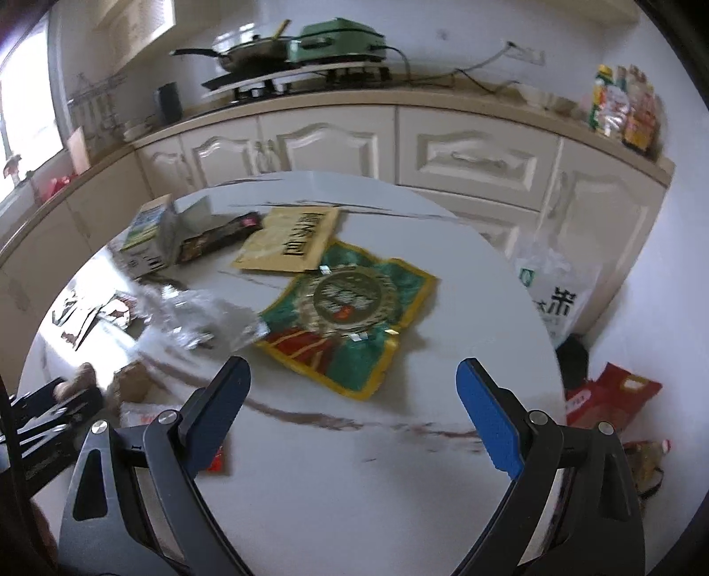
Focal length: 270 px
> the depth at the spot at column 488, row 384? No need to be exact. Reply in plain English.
From where the picture was taken, the spot at column 488, row 384 is about 0.08 m away.
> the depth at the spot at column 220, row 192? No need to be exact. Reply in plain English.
From where the picture was taken, the spot at column 220, row 192 is about 0.34 m away.
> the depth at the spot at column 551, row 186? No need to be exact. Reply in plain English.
From where the picture was taken, the spot at column 551, row 186 is about 0.53 m away.
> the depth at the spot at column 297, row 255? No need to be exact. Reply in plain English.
From where the picture was taken, the spot at column 297, row 255 is about 0.22 m away.
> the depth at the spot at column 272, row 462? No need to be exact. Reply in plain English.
From where the picture was taken, the spot at column 272, row 462 is about 0.11 m away.
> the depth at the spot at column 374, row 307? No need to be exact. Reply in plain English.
From where the picture was taken, the spot at column 374, row 307 is about 0.18 m away.
